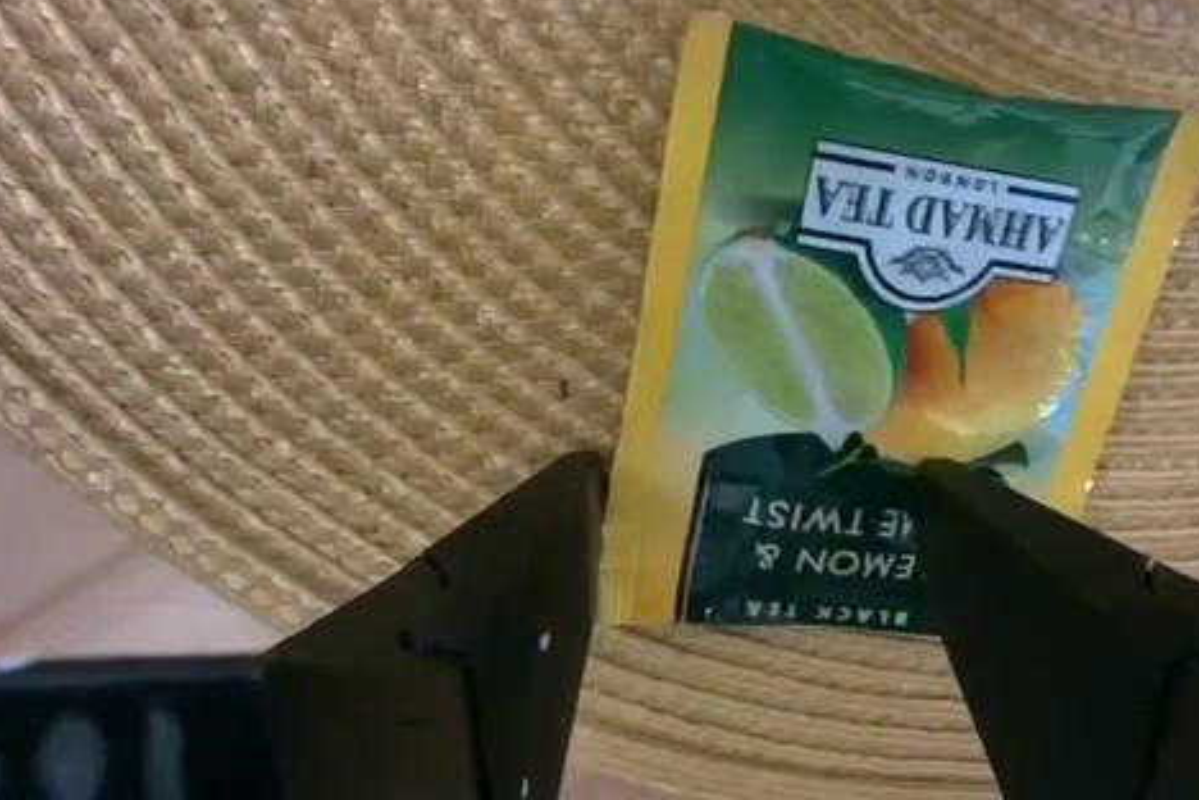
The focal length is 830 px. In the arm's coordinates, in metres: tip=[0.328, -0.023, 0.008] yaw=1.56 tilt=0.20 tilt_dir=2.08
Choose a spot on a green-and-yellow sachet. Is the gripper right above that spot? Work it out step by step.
Green-and-yellow sachet: pixel (890, 401)
Spot straight below the gripper: (765, 491)
Offset right in the picture ≈ 0.015 m
Offset up in the picture ≈ 0.013 m
Picture right, in the arm's axes = (cos(yaw), sin(yaw)) = (cos(1.56), sin(1.56)) = (0.011, 1.000)
Picture up, in the arm's axes = (-sin(yaw), cos(yaw)) = (-1.000, 0.011)
Move = offset right × picture right + offset up × picture up = 0.015 × (0.011, 1.000) + 0.013 × (-1.000, 0.011) = (-0.013, 0.015) m
Target = tip + move = (0.328, -0.023) + (-0.013, 0.015) = (0.315, -0.008) m
Distance to move = √((-0.013)² + 0.015²) = 0.01985 m
Lined up (within 0.02 m)? 0.01985 < 0.02, so yes
